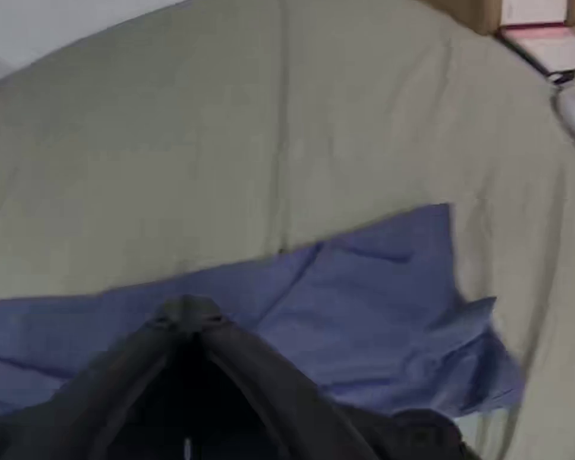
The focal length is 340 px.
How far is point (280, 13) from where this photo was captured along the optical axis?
643mm

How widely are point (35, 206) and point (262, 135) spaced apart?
0.362 meters

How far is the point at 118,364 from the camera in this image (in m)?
0.072

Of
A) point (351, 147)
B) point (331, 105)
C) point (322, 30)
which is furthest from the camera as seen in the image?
point (322, 30)

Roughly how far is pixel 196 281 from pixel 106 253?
0.417 ft

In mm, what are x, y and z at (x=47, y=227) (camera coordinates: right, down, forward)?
(-330, 9, 388)

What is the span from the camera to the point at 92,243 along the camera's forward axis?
366mm

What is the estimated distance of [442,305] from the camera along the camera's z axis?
0.936 feet

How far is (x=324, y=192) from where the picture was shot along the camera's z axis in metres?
0.370

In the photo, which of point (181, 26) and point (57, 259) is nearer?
point (57, 259)

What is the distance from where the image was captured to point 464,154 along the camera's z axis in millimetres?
375

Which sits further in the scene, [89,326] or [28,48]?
[28,48]

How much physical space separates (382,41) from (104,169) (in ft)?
1.684

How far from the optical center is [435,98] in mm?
432

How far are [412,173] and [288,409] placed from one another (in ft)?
1.144

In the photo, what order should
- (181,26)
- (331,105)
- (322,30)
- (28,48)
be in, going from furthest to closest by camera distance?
(28,48) → (181,26) → (322,30) → (331,105)

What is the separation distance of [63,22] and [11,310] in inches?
38.35

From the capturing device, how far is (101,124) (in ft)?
1.654

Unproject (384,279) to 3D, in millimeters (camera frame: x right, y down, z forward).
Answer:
(88, 46, 303)

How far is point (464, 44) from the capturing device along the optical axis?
49.9 cm

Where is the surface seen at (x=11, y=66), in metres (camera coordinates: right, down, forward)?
(-0.968, -0.567, 0.813)

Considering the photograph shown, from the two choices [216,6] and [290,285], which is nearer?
[290,285]

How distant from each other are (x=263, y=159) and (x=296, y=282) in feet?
0.561
